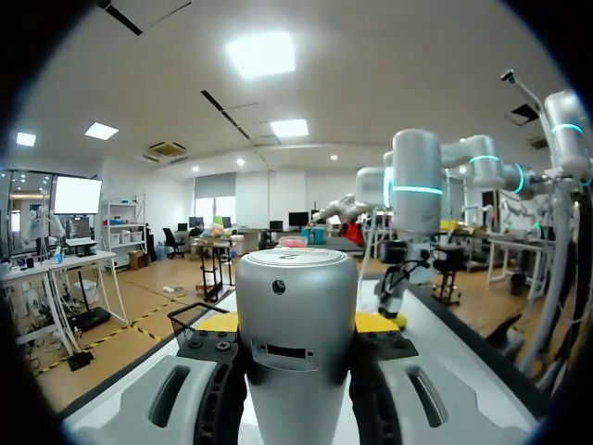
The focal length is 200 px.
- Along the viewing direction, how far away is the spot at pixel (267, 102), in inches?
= 90.0
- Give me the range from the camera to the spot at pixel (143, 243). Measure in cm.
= 360.5
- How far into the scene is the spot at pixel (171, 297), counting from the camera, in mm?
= 2116
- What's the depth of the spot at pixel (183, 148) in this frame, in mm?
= 3445
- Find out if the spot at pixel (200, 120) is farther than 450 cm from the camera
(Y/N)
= N
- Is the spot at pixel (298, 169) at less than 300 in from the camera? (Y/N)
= Y
